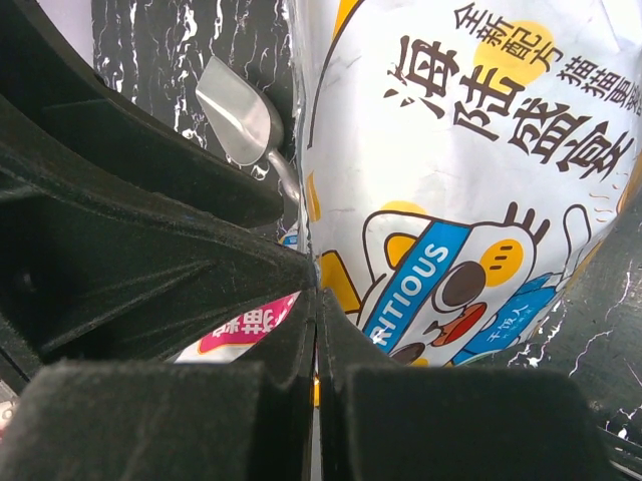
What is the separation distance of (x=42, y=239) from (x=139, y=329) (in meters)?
0.04

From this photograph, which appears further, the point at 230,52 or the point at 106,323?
the point at 230,52

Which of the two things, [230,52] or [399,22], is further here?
[230,52]

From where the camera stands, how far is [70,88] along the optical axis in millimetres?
115

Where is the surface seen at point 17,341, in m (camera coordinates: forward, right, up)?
(0.088, -0.069, -0.022)

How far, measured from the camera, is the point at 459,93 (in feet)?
0.43

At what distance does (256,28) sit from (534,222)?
40.7cm

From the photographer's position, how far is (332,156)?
0.14 meters

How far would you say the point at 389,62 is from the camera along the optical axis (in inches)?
4.92

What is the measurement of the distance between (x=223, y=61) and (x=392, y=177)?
16.80 inches

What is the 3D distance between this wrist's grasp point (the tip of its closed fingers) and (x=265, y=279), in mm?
30

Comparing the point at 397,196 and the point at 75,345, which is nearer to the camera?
the point at 75,345

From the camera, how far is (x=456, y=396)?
3.2cm

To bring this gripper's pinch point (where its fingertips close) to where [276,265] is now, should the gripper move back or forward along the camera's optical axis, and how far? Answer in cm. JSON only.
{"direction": "back", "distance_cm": 2.6}

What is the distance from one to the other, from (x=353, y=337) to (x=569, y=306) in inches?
12.35

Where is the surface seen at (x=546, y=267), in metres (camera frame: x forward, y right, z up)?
(0.177, 0.102, -0.010)

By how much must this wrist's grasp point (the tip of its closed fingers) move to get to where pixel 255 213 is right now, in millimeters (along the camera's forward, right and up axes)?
(15, -26, 33)

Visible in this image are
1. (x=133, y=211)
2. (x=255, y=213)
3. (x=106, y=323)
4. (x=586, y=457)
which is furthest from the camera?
(x=255, y=213)

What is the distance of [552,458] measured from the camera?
0.095 feet

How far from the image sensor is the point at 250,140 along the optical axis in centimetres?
44.6

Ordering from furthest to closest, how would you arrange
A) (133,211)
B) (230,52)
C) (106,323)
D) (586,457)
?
(230,52), (106,323), (133,211), (586,457)

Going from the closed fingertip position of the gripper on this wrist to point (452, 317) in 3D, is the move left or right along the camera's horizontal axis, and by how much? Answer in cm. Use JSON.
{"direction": "right", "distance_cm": 6.0}

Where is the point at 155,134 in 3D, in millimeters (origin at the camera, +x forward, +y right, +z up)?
(131, -55, 37)

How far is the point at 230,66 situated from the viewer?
481 millimetres

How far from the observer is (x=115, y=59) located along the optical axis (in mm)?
603

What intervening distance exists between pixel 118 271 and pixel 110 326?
0.02 m

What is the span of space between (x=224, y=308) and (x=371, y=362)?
6.3 centimetres
